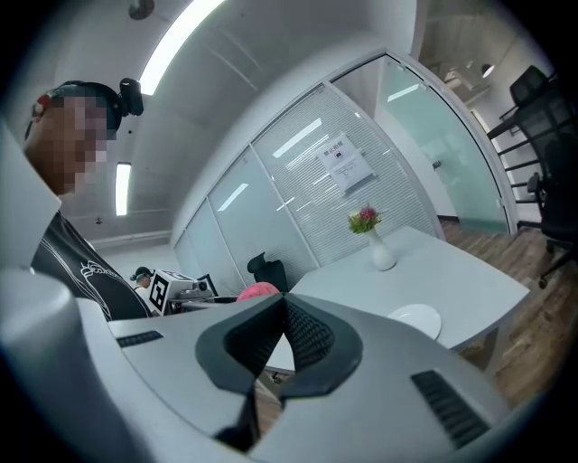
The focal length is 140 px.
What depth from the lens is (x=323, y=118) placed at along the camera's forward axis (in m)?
1.090

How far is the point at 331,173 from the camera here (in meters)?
1.133

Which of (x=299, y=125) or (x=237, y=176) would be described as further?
(x=237, y=176)

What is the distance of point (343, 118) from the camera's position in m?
1.012

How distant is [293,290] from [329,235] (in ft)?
1.880

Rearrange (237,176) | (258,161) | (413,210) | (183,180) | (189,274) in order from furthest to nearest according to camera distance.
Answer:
(189,274) → (183,180) → (237,176) → (258,161) → (413,210)

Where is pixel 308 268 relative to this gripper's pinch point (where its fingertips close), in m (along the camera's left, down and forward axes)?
(-0.207, 0.347, 1.241)

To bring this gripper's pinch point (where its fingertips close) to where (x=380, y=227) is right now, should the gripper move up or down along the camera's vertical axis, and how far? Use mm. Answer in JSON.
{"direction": "up", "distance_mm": 63}

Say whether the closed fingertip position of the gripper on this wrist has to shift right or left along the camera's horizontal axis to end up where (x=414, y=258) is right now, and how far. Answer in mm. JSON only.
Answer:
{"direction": "right", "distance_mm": 548}

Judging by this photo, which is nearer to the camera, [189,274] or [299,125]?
[299,125]

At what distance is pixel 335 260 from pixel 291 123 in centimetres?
146.9

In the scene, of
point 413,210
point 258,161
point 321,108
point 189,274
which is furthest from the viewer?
point 189,274

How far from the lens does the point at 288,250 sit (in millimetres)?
1425

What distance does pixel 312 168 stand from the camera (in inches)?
47.66

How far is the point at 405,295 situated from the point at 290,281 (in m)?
1.249

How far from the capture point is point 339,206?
1.149 meters

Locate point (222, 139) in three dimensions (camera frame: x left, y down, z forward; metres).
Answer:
(0.986, -1.327, 1.712)

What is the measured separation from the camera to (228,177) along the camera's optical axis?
1702 millimetres

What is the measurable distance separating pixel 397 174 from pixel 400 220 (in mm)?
371

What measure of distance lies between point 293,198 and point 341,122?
2.846 feet

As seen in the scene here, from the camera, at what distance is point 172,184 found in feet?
8.349

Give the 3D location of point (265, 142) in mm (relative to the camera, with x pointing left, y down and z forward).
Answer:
(270, -986, 1399)

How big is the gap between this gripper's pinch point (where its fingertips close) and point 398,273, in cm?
58.2

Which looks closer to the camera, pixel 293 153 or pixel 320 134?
pixel 320 134

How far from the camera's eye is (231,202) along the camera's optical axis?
1.722 meters

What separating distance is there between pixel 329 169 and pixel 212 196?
170.2cm

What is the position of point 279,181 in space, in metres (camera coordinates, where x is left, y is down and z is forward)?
(0.096, -0.493, 1.376)
